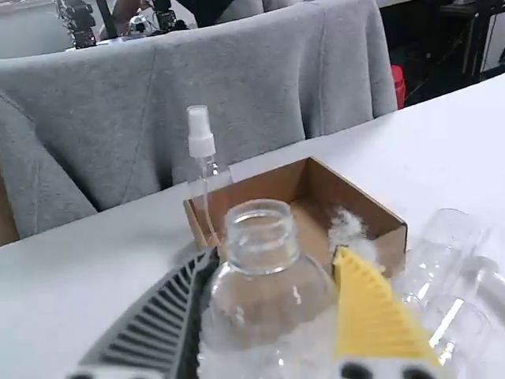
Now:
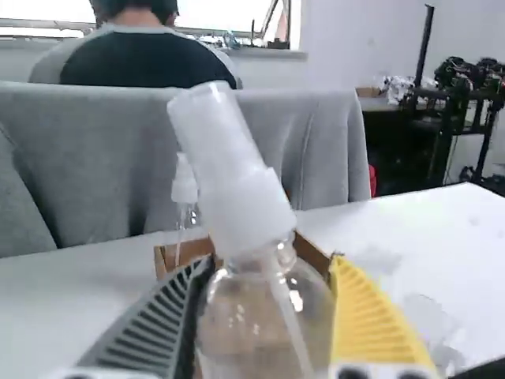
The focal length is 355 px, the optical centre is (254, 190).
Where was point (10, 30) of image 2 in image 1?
out of view
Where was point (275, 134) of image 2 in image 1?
[287, 61]
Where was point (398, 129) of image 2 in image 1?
[426, 18]
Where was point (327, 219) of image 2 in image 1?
[352, 142]
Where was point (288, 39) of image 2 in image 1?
out of view
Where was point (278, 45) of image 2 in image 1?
out of view
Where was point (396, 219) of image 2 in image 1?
[426, 129]
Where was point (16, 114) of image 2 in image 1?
[24, 91]
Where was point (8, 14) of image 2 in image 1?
out of view
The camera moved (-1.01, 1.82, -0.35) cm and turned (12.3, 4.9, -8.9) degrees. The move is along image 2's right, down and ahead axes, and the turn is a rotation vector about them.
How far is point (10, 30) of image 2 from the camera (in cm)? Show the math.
Match in image 1: out of view, so can't triangulate
Depth by eye ≈ 183.9 cm
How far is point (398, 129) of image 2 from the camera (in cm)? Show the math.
Match in image 1: (426, 18)
Lens distortion: small
Without the rotation = (426, 18) rotated by (-12.3, -4.9, 8.9) degrees = (396, 131)
Parallax in x = 396 - 398 = -2 px, too small to triangulate
Depth by eye ≈ 208.7 cm
